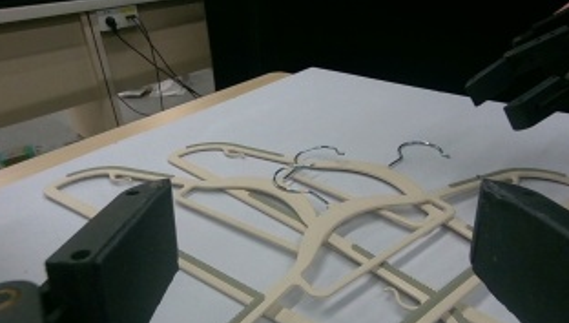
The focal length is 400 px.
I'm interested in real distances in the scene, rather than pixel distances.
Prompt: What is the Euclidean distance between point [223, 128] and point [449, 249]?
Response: My estimate is 32.0 centimeters.

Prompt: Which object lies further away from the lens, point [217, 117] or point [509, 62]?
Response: Point [217, 117] is further away.

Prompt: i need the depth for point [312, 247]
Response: That's 30.6 centimeters.

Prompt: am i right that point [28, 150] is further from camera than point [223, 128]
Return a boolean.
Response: True

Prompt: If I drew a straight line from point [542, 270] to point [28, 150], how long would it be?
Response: Just about 210.0 centimeters.

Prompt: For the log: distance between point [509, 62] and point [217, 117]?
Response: My estimate is 35.9 centimeters.

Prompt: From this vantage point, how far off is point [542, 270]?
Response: It's about 7.4 centimeters away.

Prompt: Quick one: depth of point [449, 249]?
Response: Around 29.9 centimeters.

